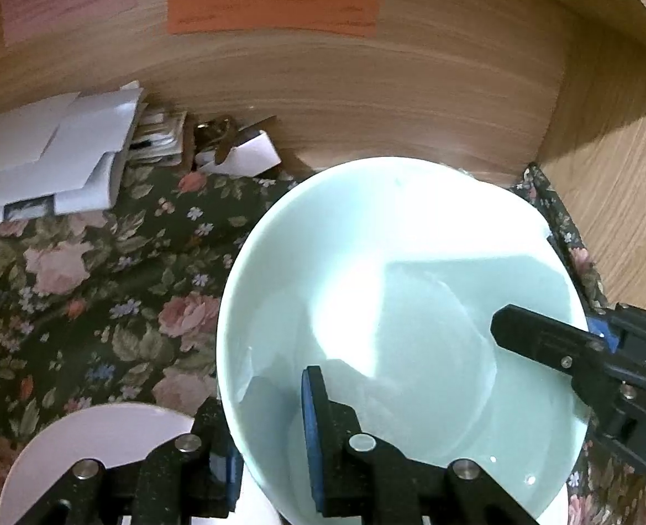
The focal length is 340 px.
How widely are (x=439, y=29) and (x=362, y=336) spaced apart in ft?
1.173

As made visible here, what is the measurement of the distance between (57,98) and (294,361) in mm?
319

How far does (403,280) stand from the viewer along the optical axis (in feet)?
0.505

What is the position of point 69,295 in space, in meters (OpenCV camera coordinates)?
(-0.217, 0.025, 0.232)

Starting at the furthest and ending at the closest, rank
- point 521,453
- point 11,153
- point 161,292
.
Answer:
1. point 161,292
2. point 11,153
3. point 521,453

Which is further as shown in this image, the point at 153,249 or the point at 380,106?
the point at 380,106

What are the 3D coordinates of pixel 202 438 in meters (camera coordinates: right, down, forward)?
(-0.029, 0.044, 0.073)

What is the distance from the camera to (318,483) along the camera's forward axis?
66mm

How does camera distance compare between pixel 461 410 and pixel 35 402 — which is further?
pixel 35 402

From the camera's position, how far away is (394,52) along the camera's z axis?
0.317 metres

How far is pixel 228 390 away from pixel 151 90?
324mm

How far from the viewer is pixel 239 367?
9.3cm

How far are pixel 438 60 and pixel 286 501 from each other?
423 mm

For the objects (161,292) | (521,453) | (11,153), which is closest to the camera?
(521,453)

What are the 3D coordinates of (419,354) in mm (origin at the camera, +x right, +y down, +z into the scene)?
(43, 39, 141)

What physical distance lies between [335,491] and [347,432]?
0.066ft

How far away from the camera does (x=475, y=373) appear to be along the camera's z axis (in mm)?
140

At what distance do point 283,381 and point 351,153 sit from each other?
0.335m

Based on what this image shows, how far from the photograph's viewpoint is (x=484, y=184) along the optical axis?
5.39 inches

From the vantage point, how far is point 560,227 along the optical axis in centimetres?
40.7

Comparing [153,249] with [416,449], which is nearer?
[416,449]

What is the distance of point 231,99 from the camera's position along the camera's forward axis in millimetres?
315

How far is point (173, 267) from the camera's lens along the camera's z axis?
0.960 ft
